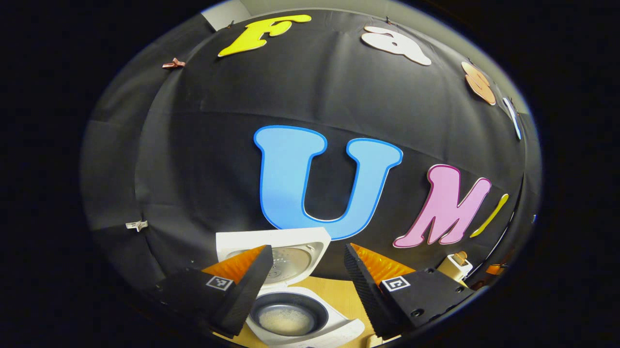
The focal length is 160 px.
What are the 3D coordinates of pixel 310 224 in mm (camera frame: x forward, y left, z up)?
(373, -3, -135)

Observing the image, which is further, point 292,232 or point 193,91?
point 193,91

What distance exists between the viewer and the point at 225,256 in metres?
0.198

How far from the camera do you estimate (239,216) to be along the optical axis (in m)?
0.397

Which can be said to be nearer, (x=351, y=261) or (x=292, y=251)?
(x=351, y=261)

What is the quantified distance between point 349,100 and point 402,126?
13.6cm

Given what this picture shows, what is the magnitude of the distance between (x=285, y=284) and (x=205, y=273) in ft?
1.221

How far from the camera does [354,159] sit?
1.055ft

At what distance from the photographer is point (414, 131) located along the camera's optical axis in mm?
286

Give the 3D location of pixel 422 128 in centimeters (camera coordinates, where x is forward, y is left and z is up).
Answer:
(28.0, -26.9, 13.4)

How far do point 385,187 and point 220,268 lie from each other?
34.9 centimetres

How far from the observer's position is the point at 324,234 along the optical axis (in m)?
0.304

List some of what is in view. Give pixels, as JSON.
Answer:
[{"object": "dark inner pot", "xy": [289, 316]}, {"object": "toy toaster", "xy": [455, 266]}, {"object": "white rice cooker", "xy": [310, 328]}]

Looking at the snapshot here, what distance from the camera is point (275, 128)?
0.324m

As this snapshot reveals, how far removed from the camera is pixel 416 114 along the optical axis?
0.900ft

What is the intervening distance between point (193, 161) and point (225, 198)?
6.62 inches

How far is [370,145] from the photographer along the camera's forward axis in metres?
0.309

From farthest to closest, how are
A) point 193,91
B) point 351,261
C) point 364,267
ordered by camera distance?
point 193,91, point 351,261, point 364,267
